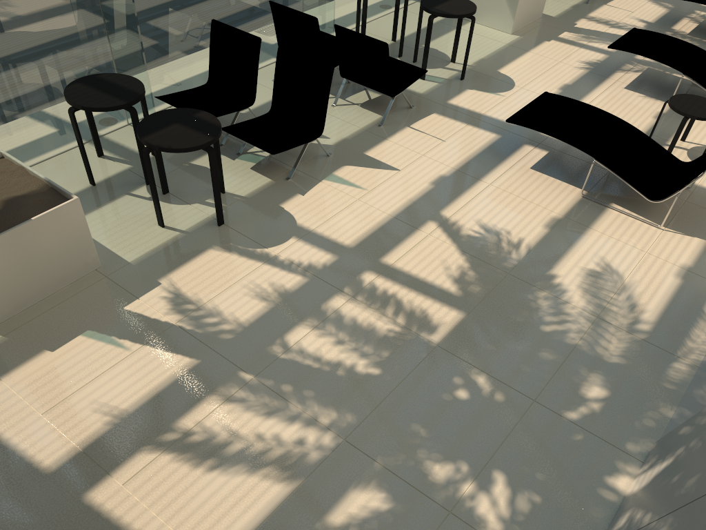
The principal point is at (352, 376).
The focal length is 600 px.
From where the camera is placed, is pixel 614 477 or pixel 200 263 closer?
pixel 614 477

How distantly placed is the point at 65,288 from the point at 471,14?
5.66 m

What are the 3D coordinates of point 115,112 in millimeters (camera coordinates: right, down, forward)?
(-2470, -2751, 6250)

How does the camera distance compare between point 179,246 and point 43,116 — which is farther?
point 43,116

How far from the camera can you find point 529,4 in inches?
344

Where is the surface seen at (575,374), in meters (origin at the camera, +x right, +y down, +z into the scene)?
(1.65, -0.02, 4.45)

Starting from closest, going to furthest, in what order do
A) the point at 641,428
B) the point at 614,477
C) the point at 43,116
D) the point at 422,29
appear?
the point at 614,477 → the point at 641,428 → the point at 43,116 → the point at 422,29

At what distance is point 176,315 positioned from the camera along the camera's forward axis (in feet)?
15.1

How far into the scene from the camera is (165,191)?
5.63 meters

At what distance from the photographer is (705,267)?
5.39 meters

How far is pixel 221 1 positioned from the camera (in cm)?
660

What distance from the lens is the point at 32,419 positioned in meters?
3.91

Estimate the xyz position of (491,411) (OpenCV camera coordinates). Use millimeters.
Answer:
(960, 241, 4173)

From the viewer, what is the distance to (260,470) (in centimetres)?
376

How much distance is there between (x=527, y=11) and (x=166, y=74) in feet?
18.2

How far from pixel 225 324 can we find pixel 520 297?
241cm

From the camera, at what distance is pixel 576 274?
5220 millimetres

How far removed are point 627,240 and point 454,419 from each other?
9.34 feet

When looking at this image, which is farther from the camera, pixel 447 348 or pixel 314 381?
pixel 447 348

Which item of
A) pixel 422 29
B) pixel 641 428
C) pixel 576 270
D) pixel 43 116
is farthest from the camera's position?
pixel 422 29

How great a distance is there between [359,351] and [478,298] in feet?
3.88

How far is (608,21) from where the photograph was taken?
9363 mm

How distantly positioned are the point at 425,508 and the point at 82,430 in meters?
2.24
